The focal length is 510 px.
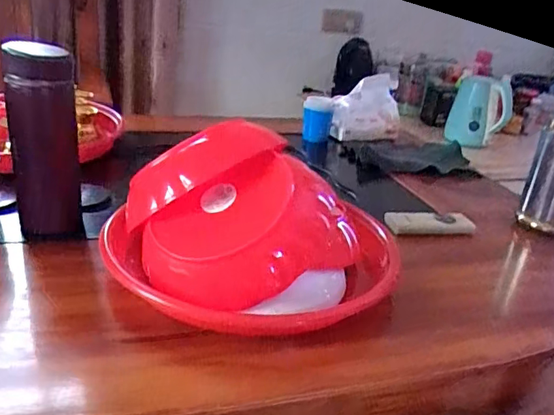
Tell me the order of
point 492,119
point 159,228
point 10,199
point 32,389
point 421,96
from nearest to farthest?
point 32,389 → point 159,228 → point 10,199 → point 492,119 → point 421,96

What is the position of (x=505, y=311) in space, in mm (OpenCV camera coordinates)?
(217, 99, 488)

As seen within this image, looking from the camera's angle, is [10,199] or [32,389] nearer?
[32,389]

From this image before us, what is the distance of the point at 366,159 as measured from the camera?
0.862 metres

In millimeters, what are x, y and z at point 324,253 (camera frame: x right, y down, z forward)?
(47, 46, 512)

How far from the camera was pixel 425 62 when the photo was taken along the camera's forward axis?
1.629m

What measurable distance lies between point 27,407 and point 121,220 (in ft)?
0.747

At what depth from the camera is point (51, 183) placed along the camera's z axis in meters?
0.645

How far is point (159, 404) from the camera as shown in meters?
0.348

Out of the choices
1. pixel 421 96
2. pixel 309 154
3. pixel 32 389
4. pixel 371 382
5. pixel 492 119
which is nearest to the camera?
pixel 32 389

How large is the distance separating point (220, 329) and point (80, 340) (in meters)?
0.110

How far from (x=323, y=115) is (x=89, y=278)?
0.553 metres

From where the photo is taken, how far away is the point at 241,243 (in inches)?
16.10

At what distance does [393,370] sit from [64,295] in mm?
287

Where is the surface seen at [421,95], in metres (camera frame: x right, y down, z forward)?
(0.464, -0.360, 1.645)

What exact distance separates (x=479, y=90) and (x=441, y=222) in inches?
35.75

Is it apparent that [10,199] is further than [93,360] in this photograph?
Yes

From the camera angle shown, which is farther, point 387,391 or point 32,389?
point 387,391

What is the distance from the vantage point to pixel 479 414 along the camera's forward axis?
0.446m

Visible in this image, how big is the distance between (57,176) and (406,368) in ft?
1.543

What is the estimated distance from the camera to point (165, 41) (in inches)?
61.39

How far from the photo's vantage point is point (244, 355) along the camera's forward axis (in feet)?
1.325

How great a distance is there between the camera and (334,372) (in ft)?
1.302
